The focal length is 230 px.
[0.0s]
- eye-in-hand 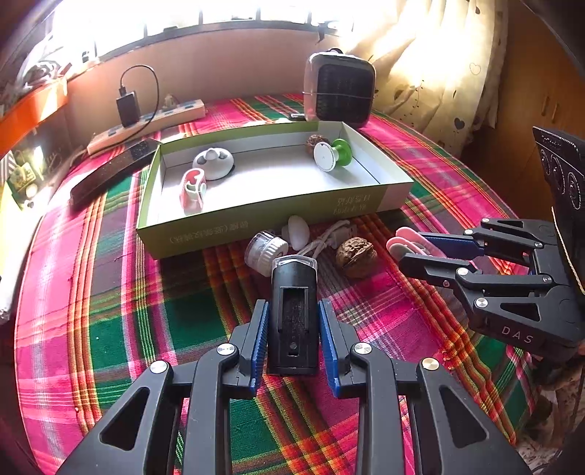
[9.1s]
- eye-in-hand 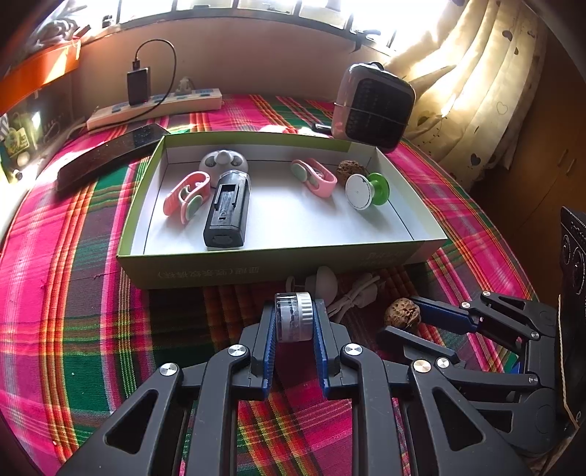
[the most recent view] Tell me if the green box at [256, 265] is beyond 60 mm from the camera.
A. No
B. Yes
B.

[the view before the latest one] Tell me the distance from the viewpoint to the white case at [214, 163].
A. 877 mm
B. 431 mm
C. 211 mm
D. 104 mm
C.

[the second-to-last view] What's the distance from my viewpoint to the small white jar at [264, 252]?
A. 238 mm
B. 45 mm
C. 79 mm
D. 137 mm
D.

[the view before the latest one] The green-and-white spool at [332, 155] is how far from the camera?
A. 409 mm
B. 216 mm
B.

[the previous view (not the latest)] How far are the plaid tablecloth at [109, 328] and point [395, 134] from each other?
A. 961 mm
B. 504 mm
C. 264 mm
B.

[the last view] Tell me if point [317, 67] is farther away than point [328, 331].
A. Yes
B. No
A.

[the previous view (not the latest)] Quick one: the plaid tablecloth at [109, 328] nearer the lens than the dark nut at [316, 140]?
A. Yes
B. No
A.

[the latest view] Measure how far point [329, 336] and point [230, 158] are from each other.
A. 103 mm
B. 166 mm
B.

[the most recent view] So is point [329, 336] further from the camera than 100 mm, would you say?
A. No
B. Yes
A.

